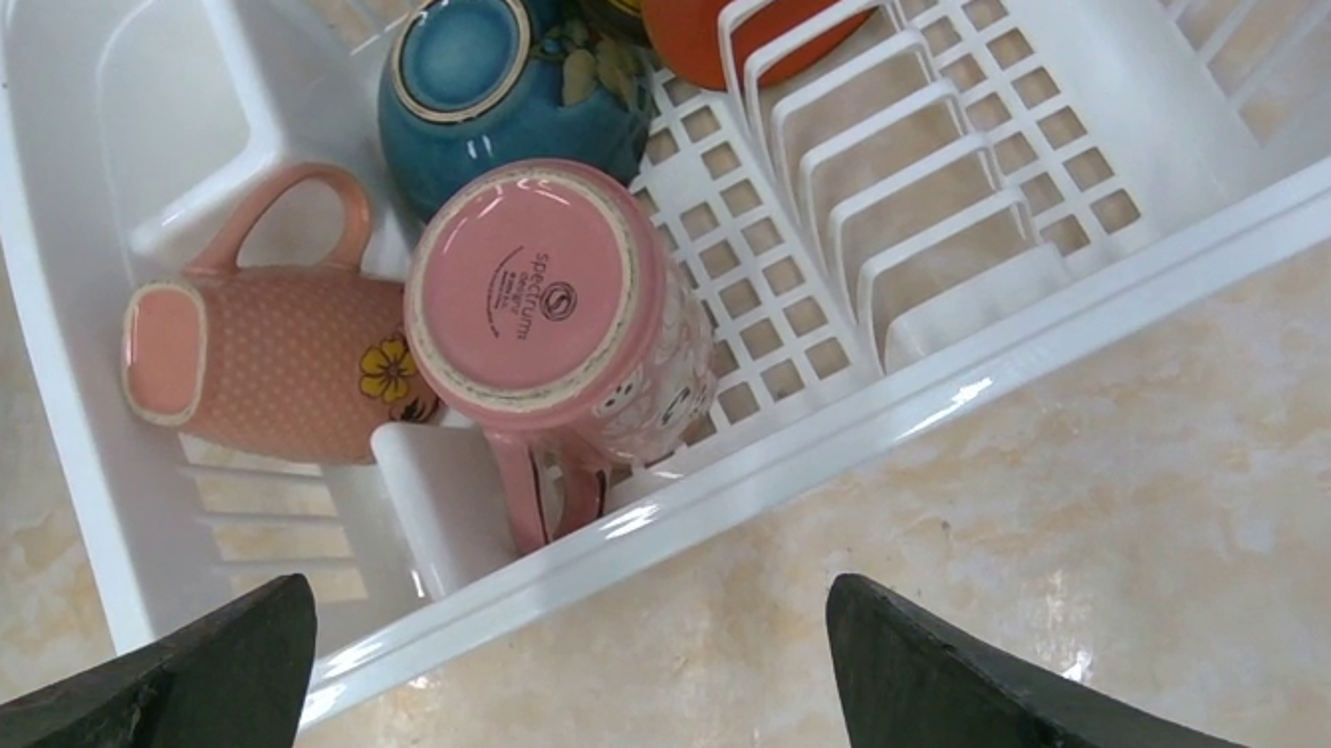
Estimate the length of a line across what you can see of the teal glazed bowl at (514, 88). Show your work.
True span ≈ 11.3 cm
Edges: (380, 115), (644, 68)
Span in the image = √((644 - 380)² + (115 - 68)²) = 268 px
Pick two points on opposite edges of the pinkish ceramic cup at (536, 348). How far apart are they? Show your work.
True span ≈ 8.1 cm
Edges: (445, 399), (678, 270)
Span in the image = √((678 - 445)² + (399 - 270)²) = 266 px
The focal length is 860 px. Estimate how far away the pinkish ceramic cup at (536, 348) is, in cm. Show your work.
Distance = focal length · true span / span in the image = 860 · 8.1 / 266 = 26.2 cm
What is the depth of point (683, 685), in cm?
36.2
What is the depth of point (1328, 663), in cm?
29.9
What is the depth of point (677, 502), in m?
0.223
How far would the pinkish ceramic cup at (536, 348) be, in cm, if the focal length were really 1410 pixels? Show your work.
Distance = focal length · true span / span in the image = 1410 · 8.1 / 266 = 42.9 cm
